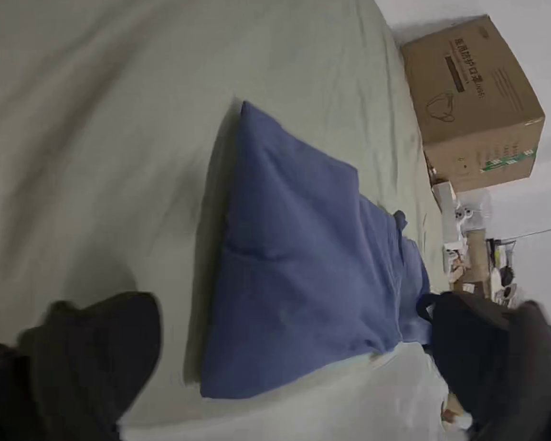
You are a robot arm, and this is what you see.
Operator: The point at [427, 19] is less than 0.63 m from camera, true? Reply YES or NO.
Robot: NO
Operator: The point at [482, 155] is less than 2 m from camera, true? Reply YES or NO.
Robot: YES
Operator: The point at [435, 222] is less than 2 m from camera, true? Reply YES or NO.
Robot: YES
